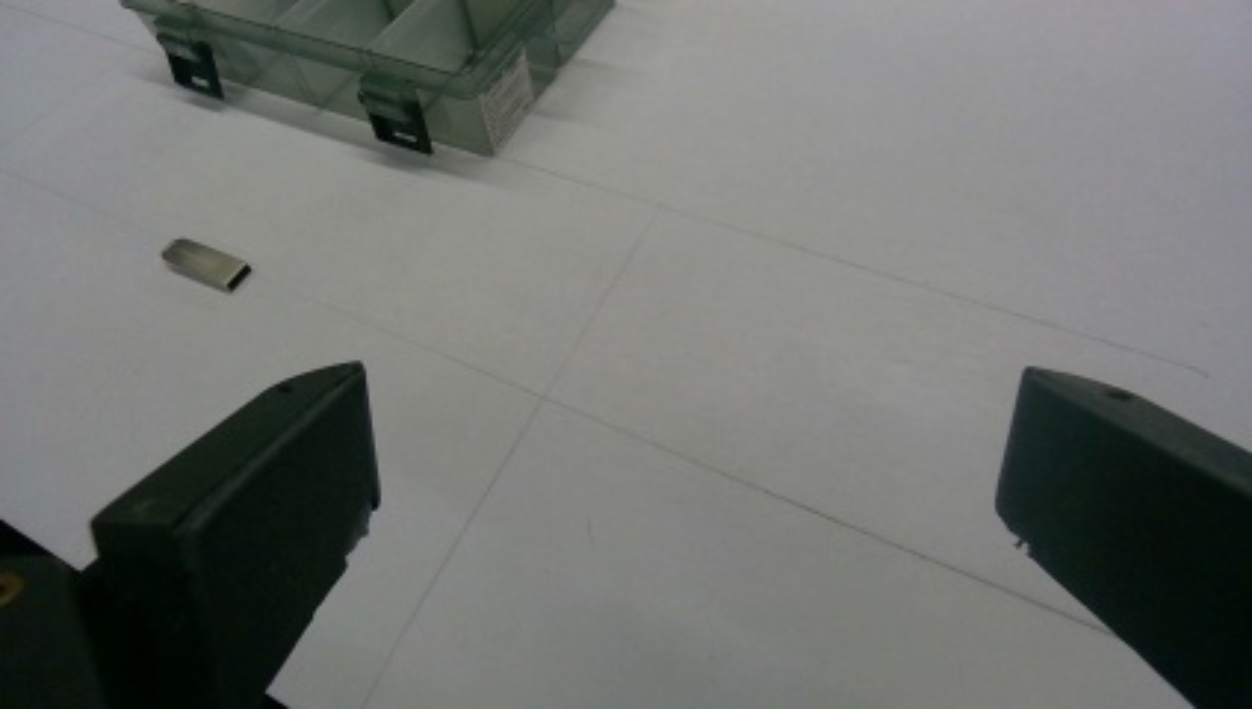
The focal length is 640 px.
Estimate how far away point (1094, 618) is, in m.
0.17
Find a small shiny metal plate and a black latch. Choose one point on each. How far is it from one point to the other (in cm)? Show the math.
Small shiny metal plate: at (211, 267), depth ~ 24.9 cm
Black latch: at (388, 96), depth ~ 25.1 cm
Gap across the image ~ 9.6 cm
Depth gap = 25.1 - 24.9 = 0.2 cm
Total distance = sqrt(gap across the image**2 + depth gap**2) = sqrt(9.6**2 + 0.2**2) = 9.6 cm
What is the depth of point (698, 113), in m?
0.28
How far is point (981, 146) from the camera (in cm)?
26.1
